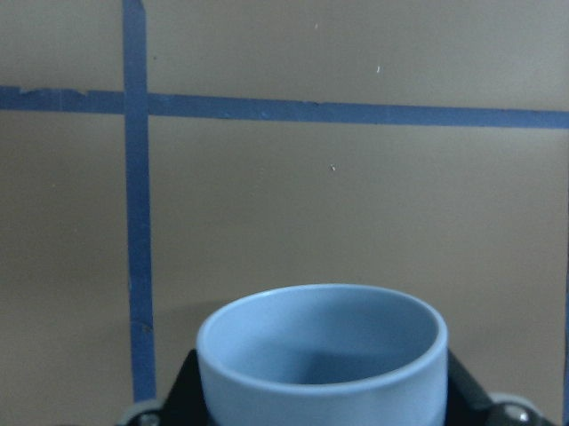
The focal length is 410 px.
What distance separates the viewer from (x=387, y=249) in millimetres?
207

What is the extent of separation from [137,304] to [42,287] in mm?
40

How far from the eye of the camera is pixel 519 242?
22.2cm

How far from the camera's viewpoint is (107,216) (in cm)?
18.1

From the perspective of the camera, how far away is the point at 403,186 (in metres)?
0.207

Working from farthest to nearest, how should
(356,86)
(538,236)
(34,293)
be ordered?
(538,236)
(356,86)
(34,293)

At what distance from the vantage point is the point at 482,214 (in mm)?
216

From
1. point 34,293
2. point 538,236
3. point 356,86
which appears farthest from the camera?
point 538,236

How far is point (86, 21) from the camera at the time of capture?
0.576ft

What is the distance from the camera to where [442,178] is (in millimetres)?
211

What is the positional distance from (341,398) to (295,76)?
14.1 cm

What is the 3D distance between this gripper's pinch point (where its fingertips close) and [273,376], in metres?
0.024

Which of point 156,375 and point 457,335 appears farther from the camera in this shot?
point 457,335

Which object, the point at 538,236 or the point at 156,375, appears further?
the point at 538,236

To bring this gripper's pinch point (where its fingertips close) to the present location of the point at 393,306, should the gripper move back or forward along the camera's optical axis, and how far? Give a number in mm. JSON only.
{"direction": "forward", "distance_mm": 29}

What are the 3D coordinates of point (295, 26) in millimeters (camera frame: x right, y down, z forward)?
(4, -87, 193)

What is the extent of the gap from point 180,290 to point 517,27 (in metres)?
0.216

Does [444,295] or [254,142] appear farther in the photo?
[444,295]

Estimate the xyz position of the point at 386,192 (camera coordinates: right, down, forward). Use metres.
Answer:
(0.050, -0.010, 0.205)

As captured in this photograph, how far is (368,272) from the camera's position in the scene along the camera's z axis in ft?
0.675

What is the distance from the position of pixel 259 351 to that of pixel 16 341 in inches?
4.12

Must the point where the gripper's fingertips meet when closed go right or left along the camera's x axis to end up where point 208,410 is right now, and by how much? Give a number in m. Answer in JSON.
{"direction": "left", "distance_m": 0.035}

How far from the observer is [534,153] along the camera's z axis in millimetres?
220

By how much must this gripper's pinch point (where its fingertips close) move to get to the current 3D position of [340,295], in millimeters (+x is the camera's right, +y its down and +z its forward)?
(13, -20, 27)

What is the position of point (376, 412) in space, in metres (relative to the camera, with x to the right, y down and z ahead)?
(0.025, 0.056, 0.116)

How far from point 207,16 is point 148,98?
0.045 meters

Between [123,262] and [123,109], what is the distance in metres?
0.067
